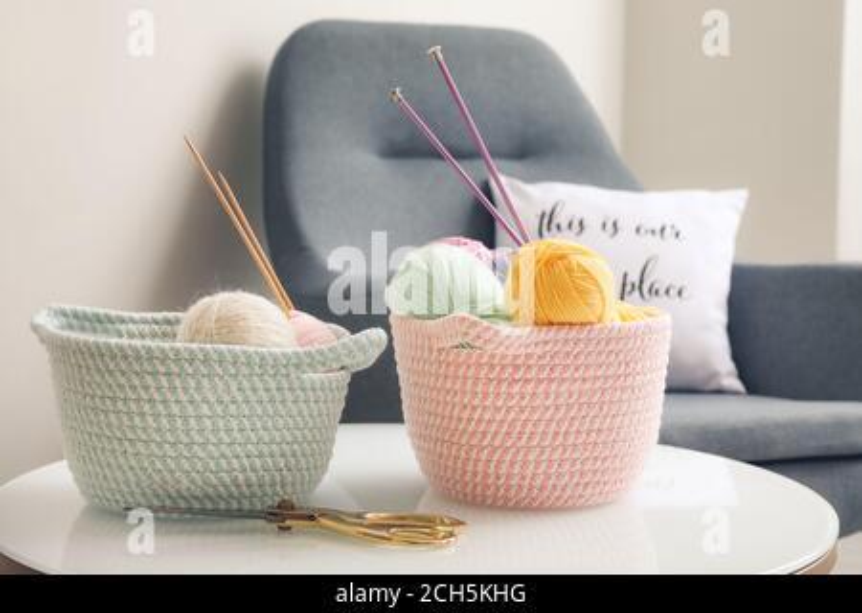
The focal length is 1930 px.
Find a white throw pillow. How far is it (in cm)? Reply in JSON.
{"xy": [654, 259], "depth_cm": 284.3}
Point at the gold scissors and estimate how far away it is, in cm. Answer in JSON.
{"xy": [347, 523], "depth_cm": 157.4}
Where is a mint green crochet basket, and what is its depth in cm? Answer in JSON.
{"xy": [194, 410], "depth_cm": 157.0}
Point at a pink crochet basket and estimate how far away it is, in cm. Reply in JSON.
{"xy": [531, 407], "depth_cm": 162.9}
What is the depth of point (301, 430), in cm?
161.5
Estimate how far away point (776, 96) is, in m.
3.652
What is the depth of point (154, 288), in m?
2.693
